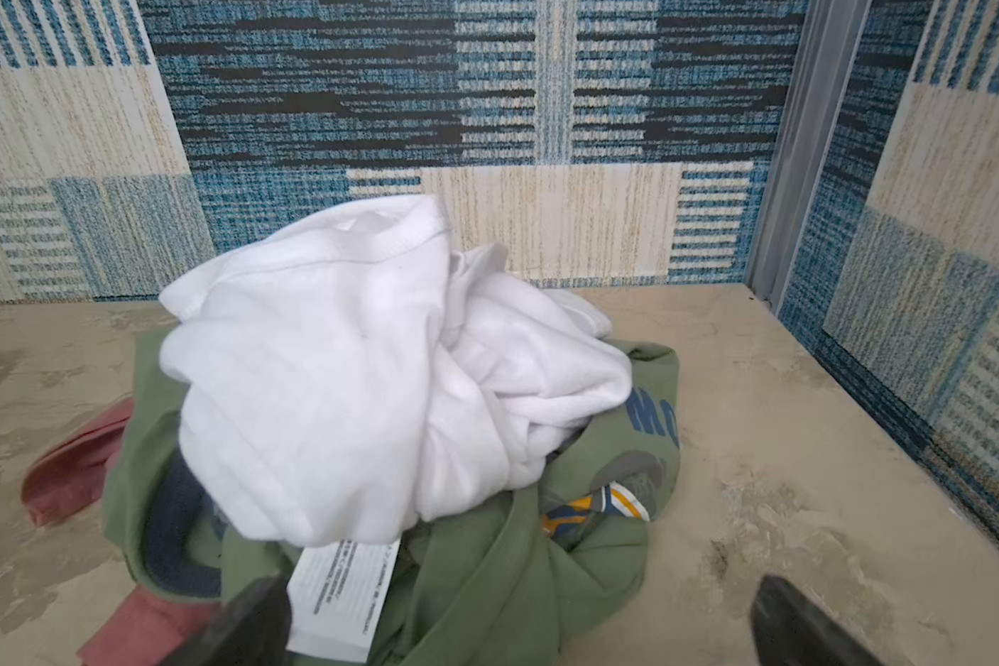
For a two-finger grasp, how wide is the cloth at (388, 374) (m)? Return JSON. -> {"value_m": 0.161}
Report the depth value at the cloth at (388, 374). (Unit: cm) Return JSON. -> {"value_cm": 14.4}
